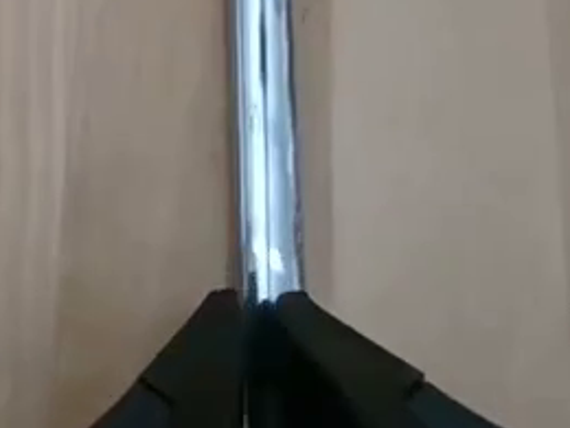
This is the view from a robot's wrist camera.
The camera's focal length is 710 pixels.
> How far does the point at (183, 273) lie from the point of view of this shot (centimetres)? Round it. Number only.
12
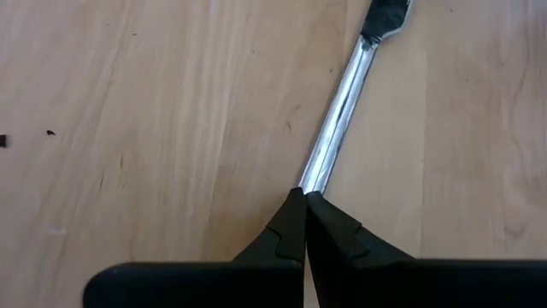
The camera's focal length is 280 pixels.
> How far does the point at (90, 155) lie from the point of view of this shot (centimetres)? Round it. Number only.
9
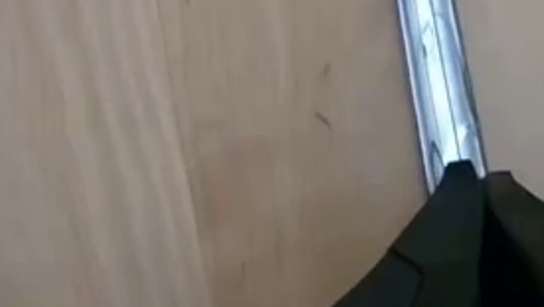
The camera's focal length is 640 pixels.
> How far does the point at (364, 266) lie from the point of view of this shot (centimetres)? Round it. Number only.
11
